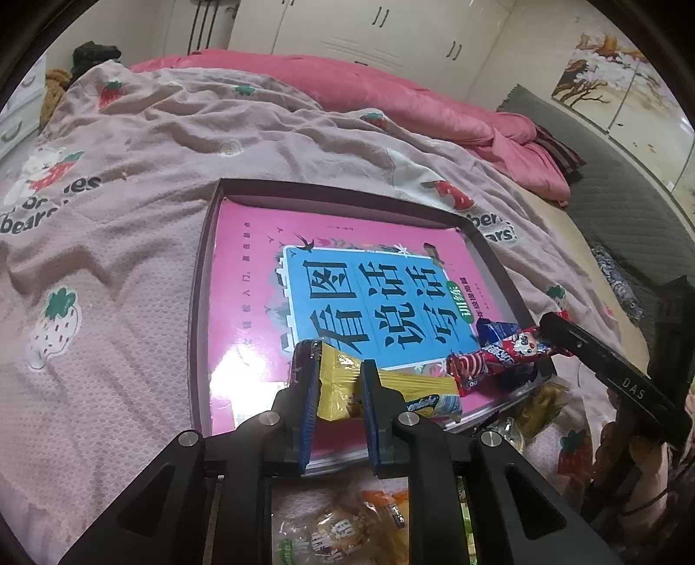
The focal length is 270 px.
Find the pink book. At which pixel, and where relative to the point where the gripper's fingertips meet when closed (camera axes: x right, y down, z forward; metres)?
(243, 304), offset (-0.066, -0.030, 0.043)

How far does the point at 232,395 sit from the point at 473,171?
0.612 m

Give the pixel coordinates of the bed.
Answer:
(109,244)

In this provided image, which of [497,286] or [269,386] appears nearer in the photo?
[269,386]

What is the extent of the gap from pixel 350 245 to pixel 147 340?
0.187 m

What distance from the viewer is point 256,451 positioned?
0.062 metres

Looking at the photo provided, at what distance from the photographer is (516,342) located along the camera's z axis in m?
0.173

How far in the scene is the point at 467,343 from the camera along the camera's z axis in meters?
0.222

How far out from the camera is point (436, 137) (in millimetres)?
666

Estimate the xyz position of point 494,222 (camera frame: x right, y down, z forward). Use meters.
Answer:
(0.233, -0.115, 0.351)

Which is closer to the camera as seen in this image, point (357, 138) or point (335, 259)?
point (335, 259)

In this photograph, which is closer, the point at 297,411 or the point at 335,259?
the point at 297,411

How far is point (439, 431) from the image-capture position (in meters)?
0.069

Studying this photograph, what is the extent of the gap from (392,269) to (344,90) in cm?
51.2

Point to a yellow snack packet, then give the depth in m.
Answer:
[339,391], 0.120 m

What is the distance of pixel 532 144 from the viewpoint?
1.069 metres

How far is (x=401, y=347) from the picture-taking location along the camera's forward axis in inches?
7.68

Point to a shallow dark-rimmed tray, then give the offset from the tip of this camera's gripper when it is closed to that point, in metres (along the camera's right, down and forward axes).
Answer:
(204, 270), offset (-0.091, -0.053, 0.031)

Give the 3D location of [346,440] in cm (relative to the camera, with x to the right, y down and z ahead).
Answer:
(0.3, 8.3, 14.1)

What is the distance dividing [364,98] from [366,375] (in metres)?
0.641

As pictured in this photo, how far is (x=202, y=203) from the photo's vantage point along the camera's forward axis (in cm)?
21.5
